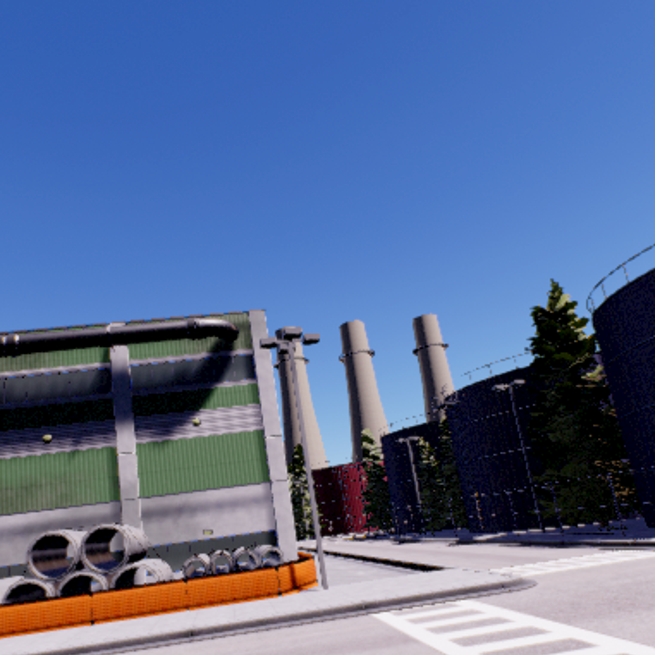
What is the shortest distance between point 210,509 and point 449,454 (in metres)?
35.9

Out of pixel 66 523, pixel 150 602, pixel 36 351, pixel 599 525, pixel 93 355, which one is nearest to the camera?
pixel 150 602

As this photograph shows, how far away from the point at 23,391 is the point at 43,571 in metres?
11.4

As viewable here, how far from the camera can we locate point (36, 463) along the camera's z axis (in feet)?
88.8

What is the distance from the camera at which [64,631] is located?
16309 mm

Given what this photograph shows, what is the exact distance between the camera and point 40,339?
91.4ft

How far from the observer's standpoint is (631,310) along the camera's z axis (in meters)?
29.9

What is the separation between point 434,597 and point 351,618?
270 cm

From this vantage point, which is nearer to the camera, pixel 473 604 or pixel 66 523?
pixel 473 604

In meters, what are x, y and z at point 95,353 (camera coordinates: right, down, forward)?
(-13.12, 1.57, 29.87)

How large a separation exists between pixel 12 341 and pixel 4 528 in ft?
32.0

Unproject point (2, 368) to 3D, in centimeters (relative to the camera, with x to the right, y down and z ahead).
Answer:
(-1792, 233, 2858)

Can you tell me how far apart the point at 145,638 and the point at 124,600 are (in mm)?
4572

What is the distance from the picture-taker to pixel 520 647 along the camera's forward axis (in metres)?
9.70

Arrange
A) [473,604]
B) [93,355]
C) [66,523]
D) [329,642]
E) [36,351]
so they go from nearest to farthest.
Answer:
[329,642]
[473,604]
[66,523]
[36,351]
[93,355]

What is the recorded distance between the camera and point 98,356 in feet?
97.9

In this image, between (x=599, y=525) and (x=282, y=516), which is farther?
(x=599, y=525)

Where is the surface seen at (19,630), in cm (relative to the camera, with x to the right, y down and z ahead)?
(-1059, 1039, 1660)

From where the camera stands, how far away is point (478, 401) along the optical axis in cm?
4674

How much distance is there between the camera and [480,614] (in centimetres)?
1298

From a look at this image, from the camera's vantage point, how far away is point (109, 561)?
2378 cm

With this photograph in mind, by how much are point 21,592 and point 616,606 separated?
21.7 meters

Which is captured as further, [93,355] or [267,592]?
[93,355]
